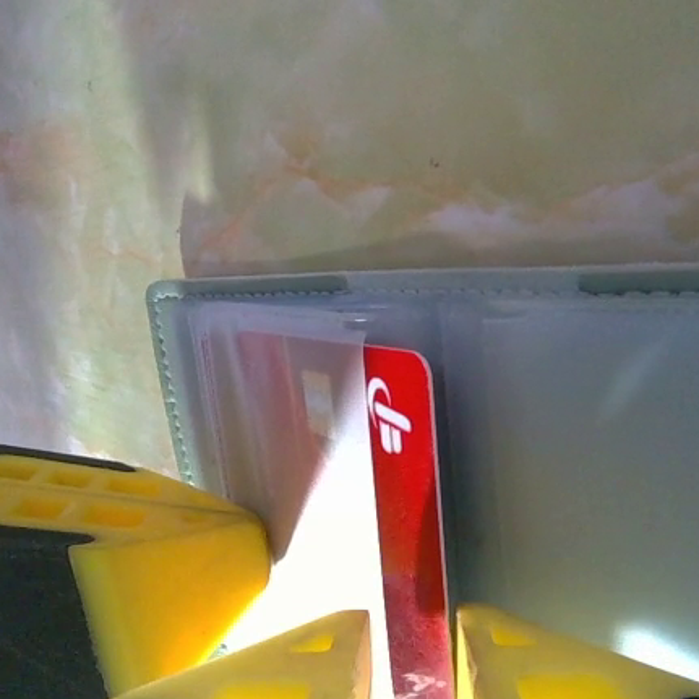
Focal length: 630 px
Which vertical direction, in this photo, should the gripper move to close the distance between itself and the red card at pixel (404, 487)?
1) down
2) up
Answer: 2)
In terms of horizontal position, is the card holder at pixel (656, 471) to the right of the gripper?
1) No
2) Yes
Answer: 2)
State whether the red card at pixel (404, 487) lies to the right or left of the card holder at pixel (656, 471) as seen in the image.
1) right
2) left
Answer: 2)
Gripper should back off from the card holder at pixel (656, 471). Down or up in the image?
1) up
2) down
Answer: 2)
